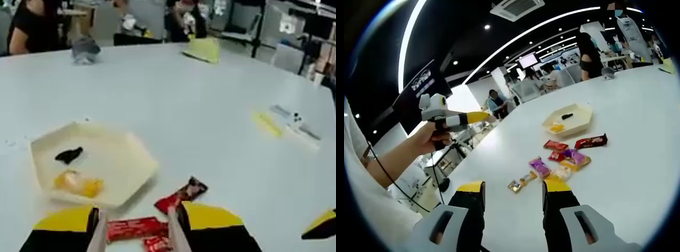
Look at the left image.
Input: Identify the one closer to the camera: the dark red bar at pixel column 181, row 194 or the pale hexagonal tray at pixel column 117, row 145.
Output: dark red bar
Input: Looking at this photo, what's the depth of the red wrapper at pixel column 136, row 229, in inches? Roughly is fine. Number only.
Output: 12
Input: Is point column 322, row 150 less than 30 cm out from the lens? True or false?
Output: False
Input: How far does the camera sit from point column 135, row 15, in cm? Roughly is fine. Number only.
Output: 150
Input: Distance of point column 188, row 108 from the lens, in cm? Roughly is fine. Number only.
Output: 72
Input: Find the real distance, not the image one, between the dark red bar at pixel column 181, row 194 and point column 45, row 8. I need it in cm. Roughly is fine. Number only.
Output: 104
